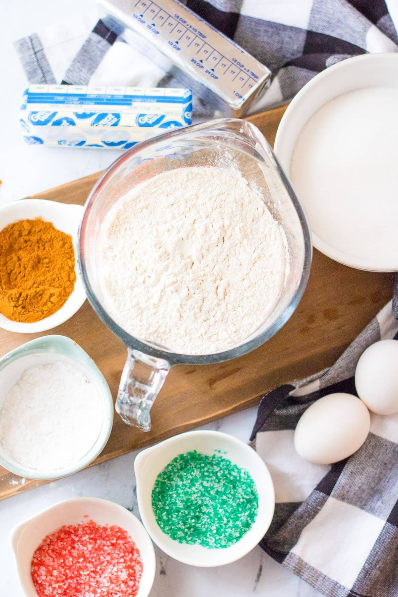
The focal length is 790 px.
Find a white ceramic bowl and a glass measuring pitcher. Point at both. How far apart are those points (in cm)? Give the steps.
White ceramic bowl: at (204, 446), depth ~ 56.1 cm
Glass measuring pitcher: at (166, 159), depth ~ 50.4 cm
Gap across the image ~ 19.5 cm
Depth gap = 56.1 - 50.4 = 5.7 cm
Total distance = sqrt(gap across the image**2 + depth gap**2) = sqrt(19.5**2 + 5.7**2) = 20.3 cm
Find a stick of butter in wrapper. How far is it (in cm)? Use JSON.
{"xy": [100, 114], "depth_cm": 55.3}
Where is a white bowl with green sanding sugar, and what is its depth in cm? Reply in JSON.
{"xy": [204, 497], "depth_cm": 56.3}
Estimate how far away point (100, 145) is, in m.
0.576
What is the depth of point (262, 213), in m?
0.487
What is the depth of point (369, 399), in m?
0.543
